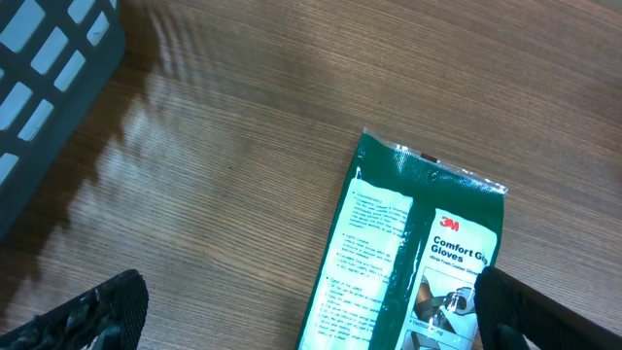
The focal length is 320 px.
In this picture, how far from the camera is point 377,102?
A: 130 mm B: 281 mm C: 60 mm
B

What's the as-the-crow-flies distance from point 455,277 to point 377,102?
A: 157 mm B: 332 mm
A

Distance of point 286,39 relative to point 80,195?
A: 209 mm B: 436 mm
A

